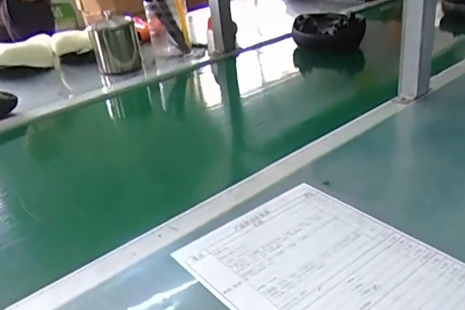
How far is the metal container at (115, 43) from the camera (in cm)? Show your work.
Opposite edges: (106, 11), (124, 74)
True span ~ 16.0 cm
Apparent span = sqrt((124 - 106)**2 + (74 - 11)**2) = 66 px
Focal length ~ 470 px
Distance = focal length * true span / apparent span = 470 * 16.0 / 66 = 113.9 cm
